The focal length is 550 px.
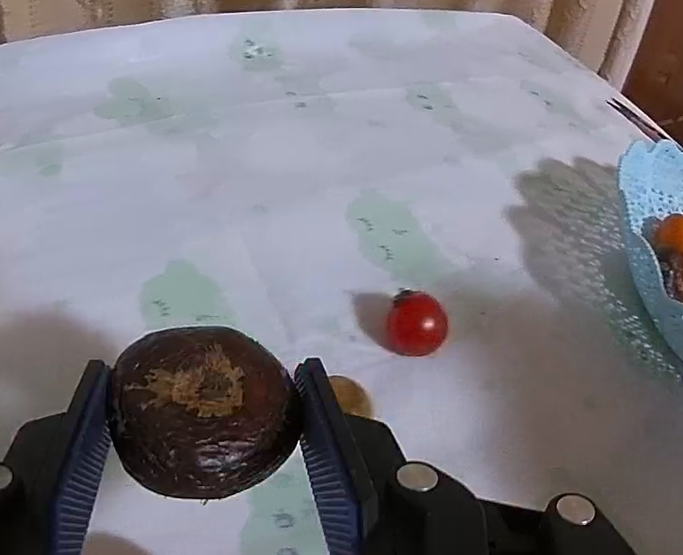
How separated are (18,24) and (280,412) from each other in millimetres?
586

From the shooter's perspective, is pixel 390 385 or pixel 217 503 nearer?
pixel 217 503

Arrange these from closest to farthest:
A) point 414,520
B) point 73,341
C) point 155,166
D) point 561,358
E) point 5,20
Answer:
point 414,520, point 73,341, point 561,358, point 155,166, point 5,20

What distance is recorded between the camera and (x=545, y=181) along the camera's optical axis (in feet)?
1.21

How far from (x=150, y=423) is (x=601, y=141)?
453mm

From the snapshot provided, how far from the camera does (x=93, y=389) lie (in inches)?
3.77

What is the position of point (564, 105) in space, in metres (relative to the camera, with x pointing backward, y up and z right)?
(-0.461, 0.150, 0.216)

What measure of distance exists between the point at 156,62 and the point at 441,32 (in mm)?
289

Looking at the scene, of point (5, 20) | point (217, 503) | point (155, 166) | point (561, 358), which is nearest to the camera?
point (217, 503)

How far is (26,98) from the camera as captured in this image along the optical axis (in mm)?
322

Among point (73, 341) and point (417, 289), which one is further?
point (417, 289)

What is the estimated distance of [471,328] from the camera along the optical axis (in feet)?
0.88

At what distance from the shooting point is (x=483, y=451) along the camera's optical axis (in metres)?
0.22

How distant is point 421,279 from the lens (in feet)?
0.93

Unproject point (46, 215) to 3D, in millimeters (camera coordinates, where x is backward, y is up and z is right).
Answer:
(-260, 32, -157)

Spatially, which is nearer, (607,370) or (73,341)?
(73,341)

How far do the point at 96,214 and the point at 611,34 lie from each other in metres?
1.06

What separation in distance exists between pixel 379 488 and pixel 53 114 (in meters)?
0.34

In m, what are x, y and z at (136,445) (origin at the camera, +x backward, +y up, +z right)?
(-0.097, -0.033, -0.038)

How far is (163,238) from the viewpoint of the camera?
26.7 centimetres

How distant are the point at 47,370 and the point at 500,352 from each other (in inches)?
8.26

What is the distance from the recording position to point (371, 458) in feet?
0.28

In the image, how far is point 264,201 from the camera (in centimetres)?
29.9
